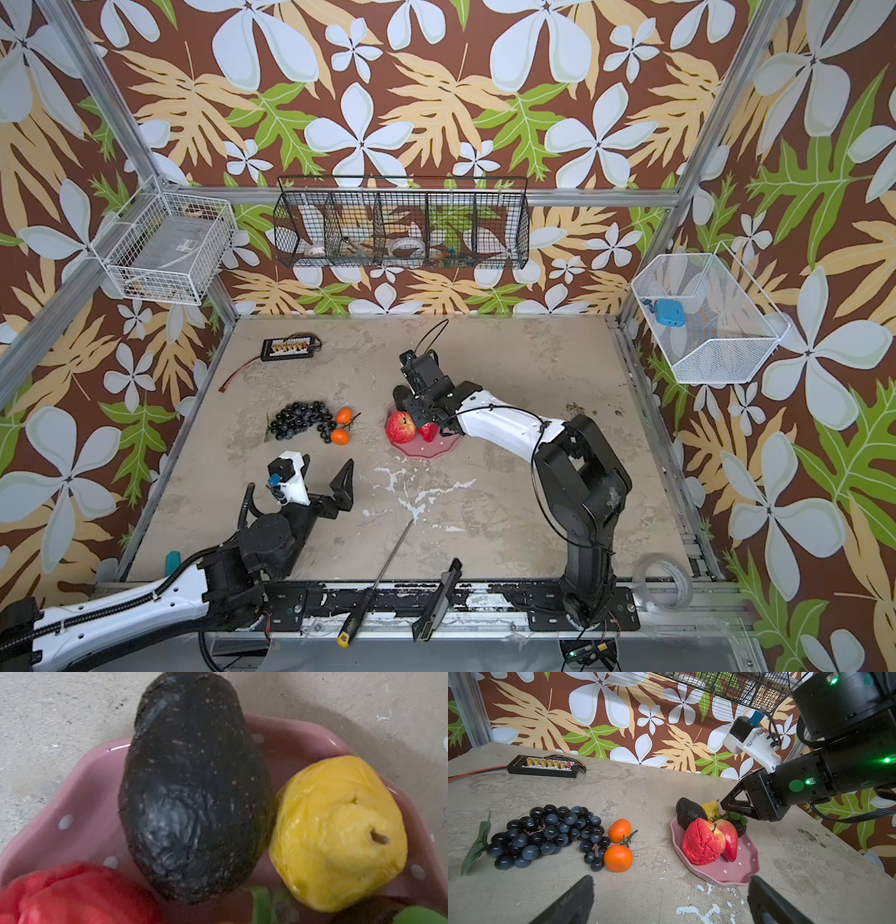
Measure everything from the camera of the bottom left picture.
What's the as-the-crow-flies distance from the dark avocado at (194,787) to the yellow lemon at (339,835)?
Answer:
5 cm
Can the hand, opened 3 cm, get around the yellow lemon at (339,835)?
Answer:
no
